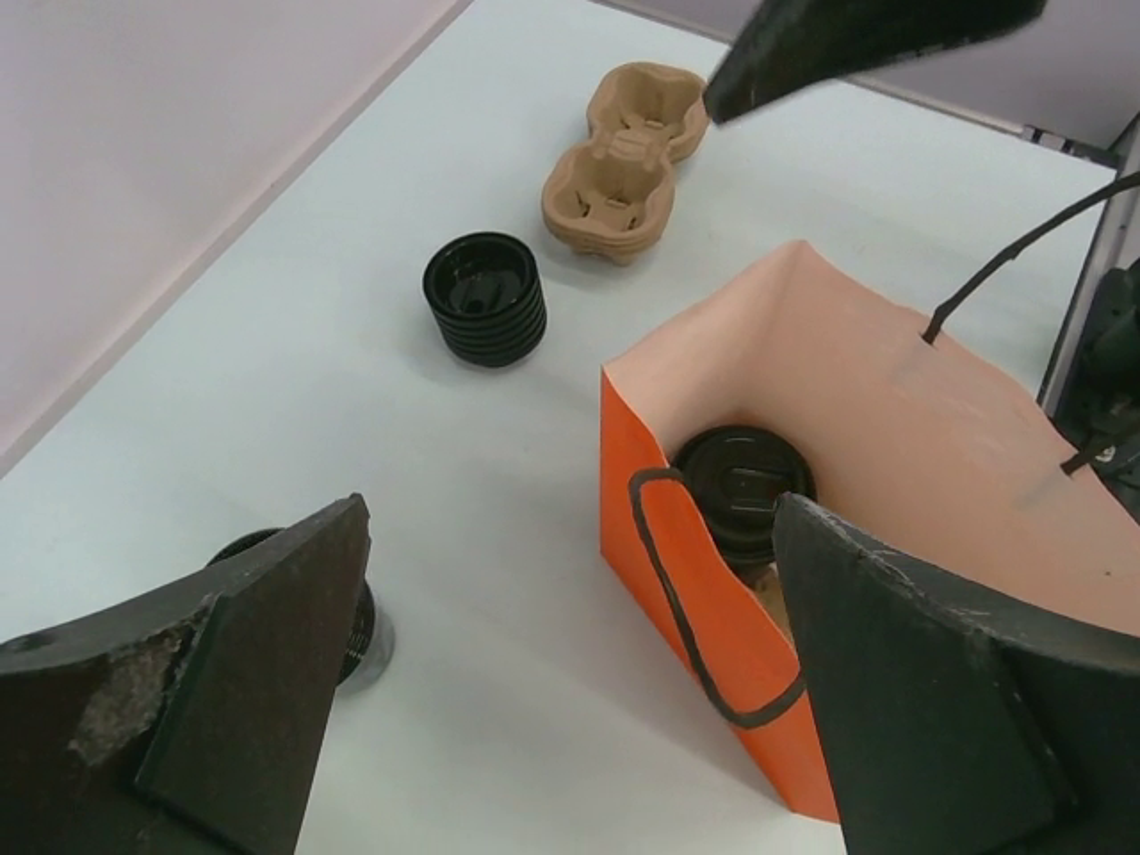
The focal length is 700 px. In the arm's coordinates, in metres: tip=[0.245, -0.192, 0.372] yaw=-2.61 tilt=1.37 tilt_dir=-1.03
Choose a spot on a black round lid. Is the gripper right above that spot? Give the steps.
Black round lid: pixel (738, 467)
Where the gripper would land: (610, 707)
Error right in the picture ≈ 0.083 m
Error up in the picture ≈ 0.122 m
Picture right, in the arm's axes = (cos(yaw), sin(yaw)) = (cos(-2.61), sin(-2.61)) = (-0.862, -0.507)
Picture up, in the arm's axes = (-sin(yaw), cos(yaw)) = (0.507, -0.862)
Move = error right · picture right + error up · picture up = 0.083 · (-0.862, -0.507) + 0.122 · (0.507, -0.862) = (-0.010, -0.147) m
Goal = tip + move = (0.245, -0.192) + (-0.010, -0.147) = (0.235, -0.339) m
Length of the move = √((-0.010)² + (-0.147)²) = 0.147 m
Lined up (within 0.02 m)? 0.147 ≥ 0.02, so no
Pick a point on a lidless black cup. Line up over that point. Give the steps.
Lidless black cup: pixel (481, 280)
Where the gripper would land: (610, 707)
Error right in the picture ≈ -0.092 m
Error up in the picture ≈ 0.314 m
Picture right, in the arm's axes = (cos(yaw), sin(yaw)) = (cos(-2.61), sin(-2.61)) = (-0.862, -0.507)
Picture up, in the arm's axes = (-sin(yaw), cos(yaw)) = (0.507, -0.862)
Move = error right · picture right + error up · picture up = -0.092 · (-0.862, -0.507) + 0.314 · (0.507, -0.862) = (0.239, -0.224) m
Goal = tip + move = (0.245, -0.192) + (0.239, -0.224) = (0.484, -0.416) m
Length of the move = √(0.239² + (-0.224)²) = 0.328 m
Already lined up (within 0.02 m)? 0.328 ≥ 0.02, so no
